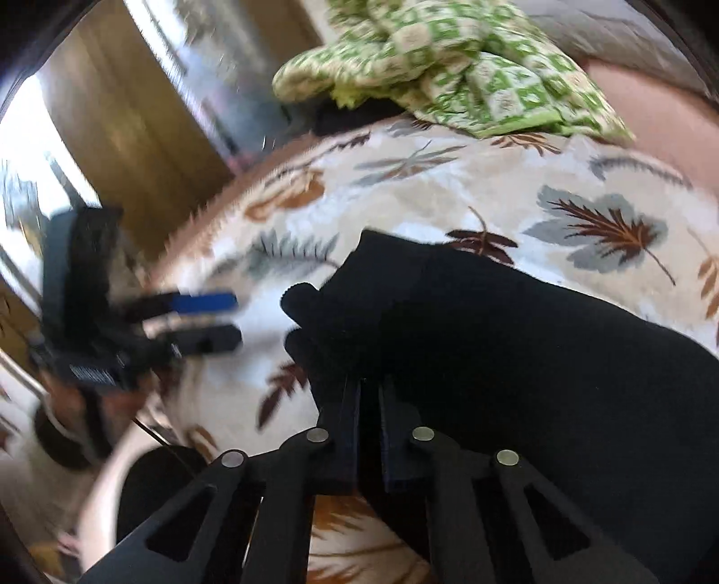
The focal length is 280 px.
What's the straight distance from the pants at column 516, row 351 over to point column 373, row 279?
Approx. 103 millimetres

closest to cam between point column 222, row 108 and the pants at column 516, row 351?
The pants at column 516, row 351

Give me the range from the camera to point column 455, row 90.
Approx. 322 millimetres

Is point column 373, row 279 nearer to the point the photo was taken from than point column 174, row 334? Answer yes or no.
No

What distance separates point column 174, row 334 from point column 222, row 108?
Approx. 954 millimetres

